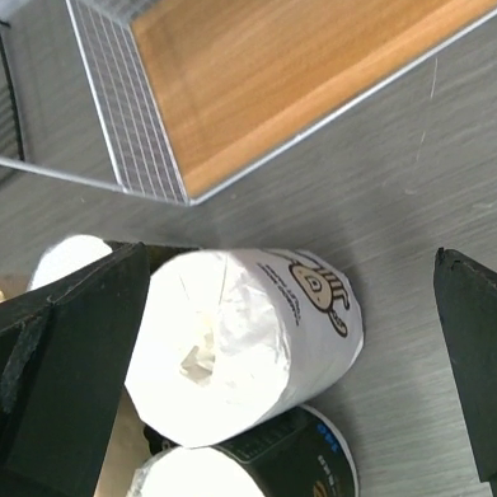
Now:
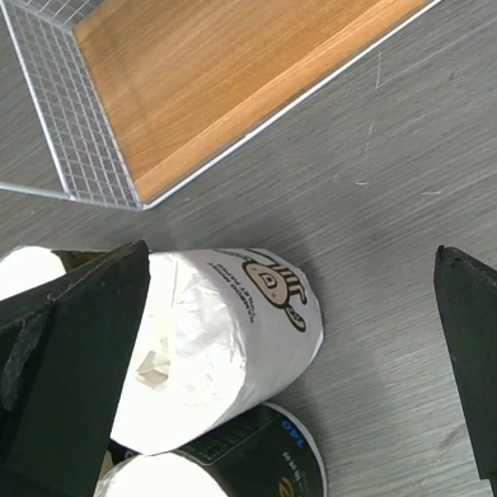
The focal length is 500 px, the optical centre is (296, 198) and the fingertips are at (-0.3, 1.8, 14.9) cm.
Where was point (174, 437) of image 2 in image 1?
[215, 433]
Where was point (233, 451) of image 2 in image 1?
[270, 451]
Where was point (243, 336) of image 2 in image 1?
[288, 338]
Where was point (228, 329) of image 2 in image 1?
[275, 330]
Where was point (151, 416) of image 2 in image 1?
[194, 409]
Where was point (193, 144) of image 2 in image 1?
[243, 143]
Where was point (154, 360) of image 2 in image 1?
[197, 355]
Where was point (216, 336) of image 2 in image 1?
[262, 336]
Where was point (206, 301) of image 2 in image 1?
[254, 301]
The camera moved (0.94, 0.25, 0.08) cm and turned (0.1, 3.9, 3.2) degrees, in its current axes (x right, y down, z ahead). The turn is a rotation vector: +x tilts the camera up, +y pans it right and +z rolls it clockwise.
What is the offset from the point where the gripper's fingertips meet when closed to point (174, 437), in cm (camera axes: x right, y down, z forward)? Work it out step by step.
Same point in image 1: (215, 433)
Lens distortion: small
Corrected for the turn = (215, 433) rotated by (-0.1, -3.9, -3.2) degrees = (193, 442)
Parallax in x = 193 - 174 = 19 px
Pixels from centre = 193 - 296 = -103 px
Depth = (focal length × move right - pixels from centre × move ahead) / parallax = (500 × 0.94 - (-103) × 0.08) / 19 = (470 - (-8.24)) / 19 = 478.24 / 19 = 25.2 cm
Right of the camera ≈ -6.2 cm
Down from the camera ≈ 12.2 cm
From the fingertips = (right, down, depth) - fingertips = (-6.2, 12.2, 25.2) - (-0.3, 1.8, 14.9) = (-5.9, 10.4, 10.3) cm
Would closing now pinch that exact spot? no
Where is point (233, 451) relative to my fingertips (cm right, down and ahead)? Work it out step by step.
Same point in image 1: (270, 451)
Lens distortion: small
Corrected for the turn = (270, 451) rotated by (-0.1, -3.9, -3.2) degrees = (250, 455)
Parallax in x = 250 - 233 = 17 px
Pixels from centre = 250 - 296 = -46 px
Depth = (focal length × move right - pixels from centre × move ahead) / parallax = (500 × 0.94 - (-46) × 0.08) / 17 = (470 - (-3.68)) / 17 = 473.68 / 17 = 27.9 cm
Right of the camera ≈ -3.6 cm
Down from the camera ≈ 14.3 cm
From the fingertips = (right, down, depth) - fingertips = (-3.6, 14.3, 27.9) - (-0.3, 1.8, 14.9) = (-3.3, 12.5, 13.0) cm
Would closing now pinch that exact spot? no
